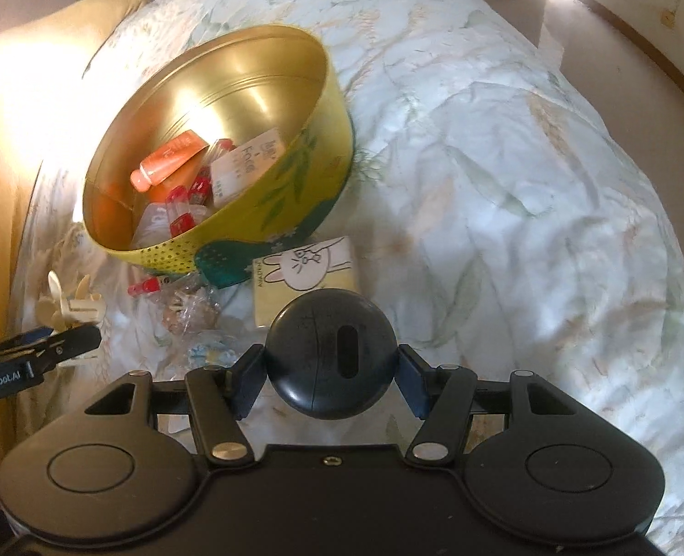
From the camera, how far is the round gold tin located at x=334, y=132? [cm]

23.7 centimeters

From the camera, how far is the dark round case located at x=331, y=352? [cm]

12.4 centimeters

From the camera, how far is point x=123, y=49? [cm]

52.2 centimeters

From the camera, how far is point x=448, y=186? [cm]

24.6 centimeters

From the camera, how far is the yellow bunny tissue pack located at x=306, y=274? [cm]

22.9 centimeters

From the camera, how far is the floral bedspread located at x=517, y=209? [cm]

23.0 centimeters

